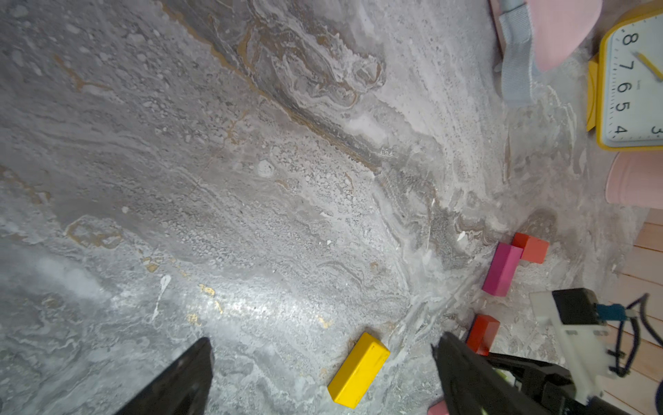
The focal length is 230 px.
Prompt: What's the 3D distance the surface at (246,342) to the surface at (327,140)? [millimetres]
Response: 146 millimetres or so.

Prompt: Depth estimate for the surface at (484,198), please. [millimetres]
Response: It's 251 millimetres away.

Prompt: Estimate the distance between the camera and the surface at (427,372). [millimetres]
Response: Its depth is about 277 millimetres.

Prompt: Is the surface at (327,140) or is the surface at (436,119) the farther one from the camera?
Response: That's the surface at (436,119).

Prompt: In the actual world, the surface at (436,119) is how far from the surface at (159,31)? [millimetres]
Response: Roughly 196 millimetres in a straight line.

